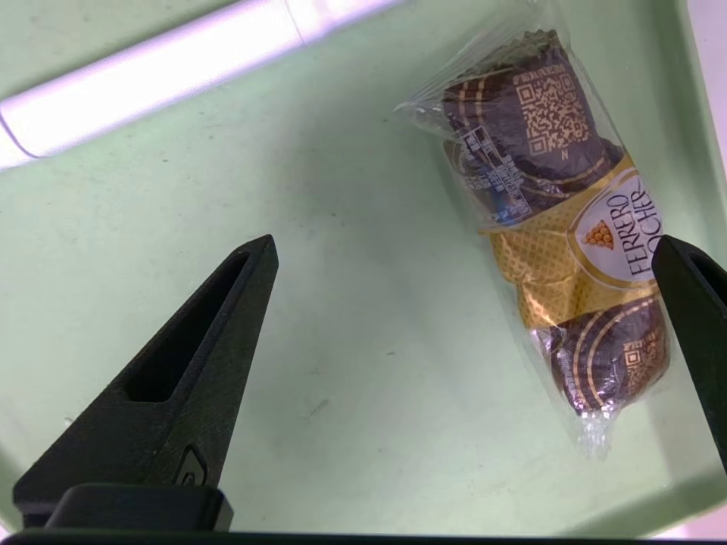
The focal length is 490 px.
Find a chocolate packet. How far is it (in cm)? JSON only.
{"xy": [560, 228], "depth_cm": 13.0}
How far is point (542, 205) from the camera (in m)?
0.13
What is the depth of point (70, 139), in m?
0.13
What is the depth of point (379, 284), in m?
0.17
